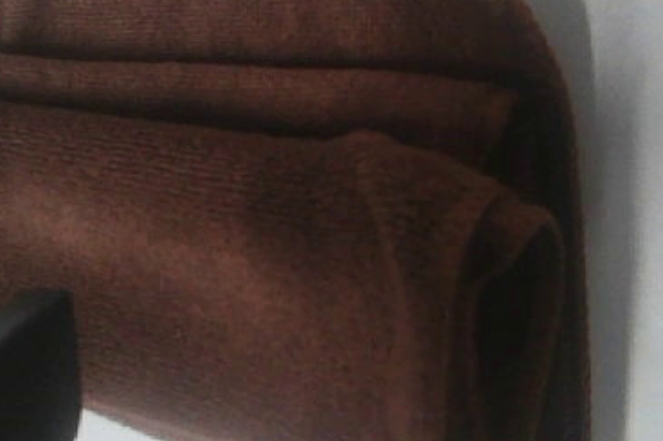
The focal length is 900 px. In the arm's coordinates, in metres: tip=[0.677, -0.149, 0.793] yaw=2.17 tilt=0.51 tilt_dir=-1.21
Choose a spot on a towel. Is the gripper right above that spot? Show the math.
Towel: pixel (254, 333)
Going straight down, the gripper lands at: (398, 329)
Gap right in the image ≈ -0.026 m
Gap up in the image ≈ -0.008 m
Image right, in the arm's axes = (cos(yaw), sin(yaw)) = (cos(2.17), sin(2.17)) = (-0.564, 0.826)
Image up, in the arm's axes = (-sin(yaw), cos(yaw)) = (-0.826, -0.564)
Move = gap right × image right + gap up × image up = -0.026 × (-0.564, 0.826) + (-0.008) × (-0.826, -0.564) = (0.021, -0.017) m
Target = tip + move = (0.677, -0.149) + (0.021, -0.017) = (0.698, -0.166) m
Length of the move = √(0.021² + (-0.017)²) = 0.027 m
Lined up (within 0.02 m)? 0.027 ≥ 0.02, so no
